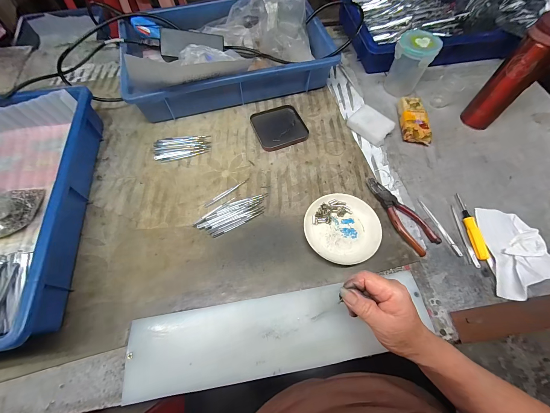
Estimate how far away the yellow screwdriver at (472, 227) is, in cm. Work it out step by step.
Edges: (457, 194), (485, 261)
True size across the view ≈ 12.1 cm
Apparent size = √((485 - 457)² + (261 - 194)²) = 73 px
Focal length ≈ 240 px
Depth = focal length · true size / apparent size = 240 · 12.1 / 73 = 39.8 cm
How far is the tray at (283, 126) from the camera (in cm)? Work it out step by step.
Edges: (256, 135), (302, 120)
True size across the view ≈ 10.5 cm
Apparent size = √((302 - 256)² + (135 - 120)²) = 48 px
Depth = focal length · true size / apparent size = 240 · 10.5 / 48 = 52.5 cm
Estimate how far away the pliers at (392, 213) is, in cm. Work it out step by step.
Edges: (372, 178), (436, 244)
True size across the view ≈ 15.8 cm
Apparent size = √((436 - 372)² + (244 - 178)²) = 92 px
Depth = focal length · true size / apparent size = 240 · 15.8 / 92 = 41.2 cm
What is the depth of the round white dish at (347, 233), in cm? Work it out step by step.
Edges: (303, 229), (382, 229)
True size across the view ≈ 12.7 cm
Apparent size = 382 - 303 = 79 px
Depth = focal length · true size / apparent size = 240 · 12.7 / 79 = 38.6 cm
